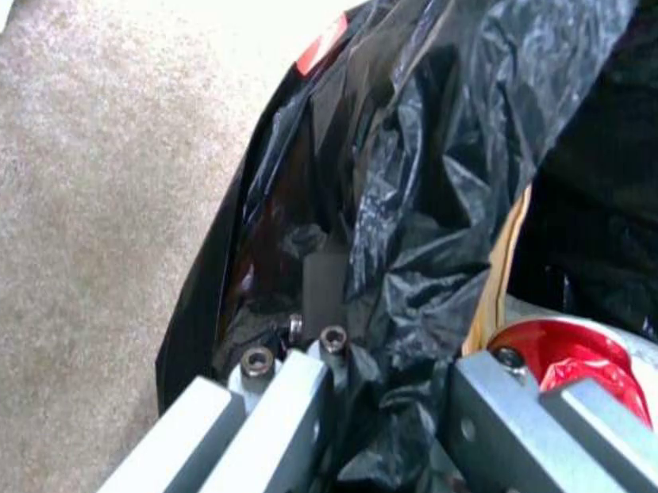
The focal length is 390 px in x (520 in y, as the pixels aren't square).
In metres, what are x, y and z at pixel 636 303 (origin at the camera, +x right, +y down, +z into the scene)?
(0.153, 0.021, 0.195)

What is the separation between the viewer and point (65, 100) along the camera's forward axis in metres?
0.372

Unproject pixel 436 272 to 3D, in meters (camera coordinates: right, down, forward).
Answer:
(0.025, 0.005, 0.092)

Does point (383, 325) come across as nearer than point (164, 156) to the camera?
Yes

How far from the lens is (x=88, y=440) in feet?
0.991

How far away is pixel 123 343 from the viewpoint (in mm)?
335

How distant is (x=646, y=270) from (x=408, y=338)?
169 mm

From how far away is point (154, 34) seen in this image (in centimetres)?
44.6

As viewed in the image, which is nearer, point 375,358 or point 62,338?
point 375,358

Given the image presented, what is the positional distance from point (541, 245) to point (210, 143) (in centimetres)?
34.9

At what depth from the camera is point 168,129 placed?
0.417m

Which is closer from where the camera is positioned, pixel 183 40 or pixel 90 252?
pixel 90 252

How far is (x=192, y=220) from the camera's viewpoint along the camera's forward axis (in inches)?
15.84

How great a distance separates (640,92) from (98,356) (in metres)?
0.379

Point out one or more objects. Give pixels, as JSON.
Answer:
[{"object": "crinkled black bag", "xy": [429, 157]}]

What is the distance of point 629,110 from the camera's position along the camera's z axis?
16.2 cm

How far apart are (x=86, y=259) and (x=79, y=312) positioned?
3.7 cm

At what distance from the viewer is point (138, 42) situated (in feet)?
1.418
